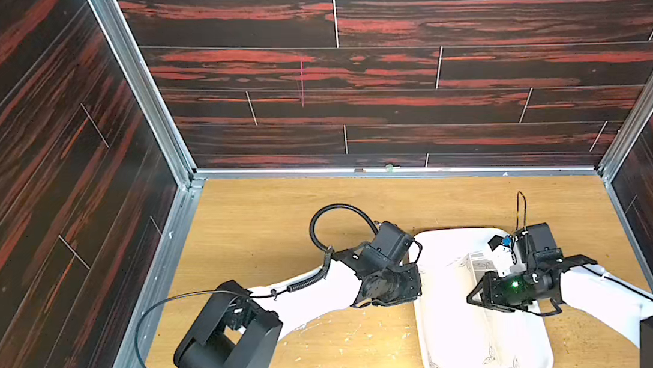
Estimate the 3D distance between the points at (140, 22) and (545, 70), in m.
0.88
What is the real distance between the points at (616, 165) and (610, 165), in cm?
1.6
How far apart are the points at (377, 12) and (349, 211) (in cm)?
40.6
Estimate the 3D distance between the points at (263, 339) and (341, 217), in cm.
42.7
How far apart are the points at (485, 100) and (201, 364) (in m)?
0.86
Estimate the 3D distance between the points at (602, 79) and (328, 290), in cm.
84.0
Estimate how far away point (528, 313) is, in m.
0.79
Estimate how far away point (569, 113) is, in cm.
110.7
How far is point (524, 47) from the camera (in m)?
0.96
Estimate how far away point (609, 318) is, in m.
0.58
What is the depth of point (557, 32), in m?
0.93
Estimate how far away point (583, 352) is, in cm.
90.8
